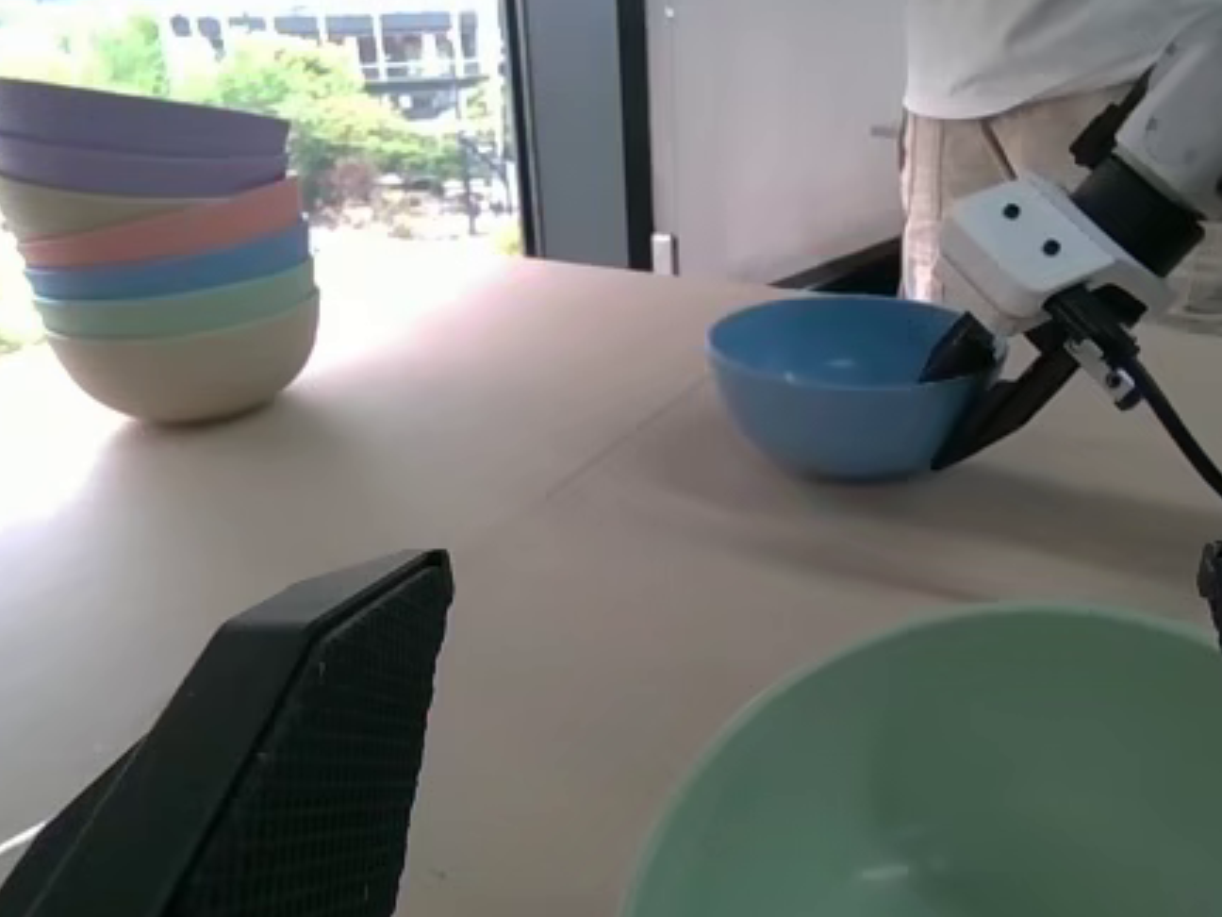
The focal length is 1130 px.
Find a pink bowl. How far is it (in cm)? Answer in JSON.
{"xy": [253, 213], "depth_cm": 51.5}
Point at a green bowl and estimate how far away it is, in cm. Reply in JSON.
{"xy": [182, 312], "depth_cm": 50.4}
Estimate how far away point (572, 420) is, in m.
0.545
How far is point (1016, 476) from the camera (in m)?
0.466
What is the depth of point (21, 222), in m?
0.489
